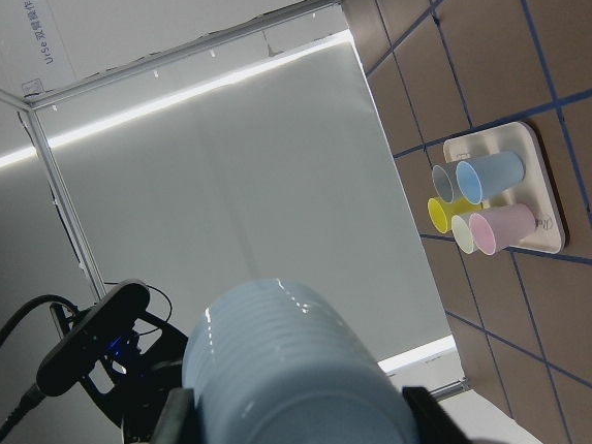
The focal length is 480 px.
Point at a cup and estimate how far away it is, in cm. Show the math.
Location: (485, 177)
Opposite edges: (486, 156), (496, 194)
Size in the image = sqrt((496 - 486)^2 + (194 - 156)^2) = 39 px
Actual size: about 6.4 cm
Distance = focal length * actual size / size in the image = 480 * 6.4 / 39 = 78.8 cm
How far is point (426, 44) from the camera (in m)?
0.955
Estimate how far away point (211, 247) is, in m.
2.548
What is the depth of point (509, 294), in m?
0.987
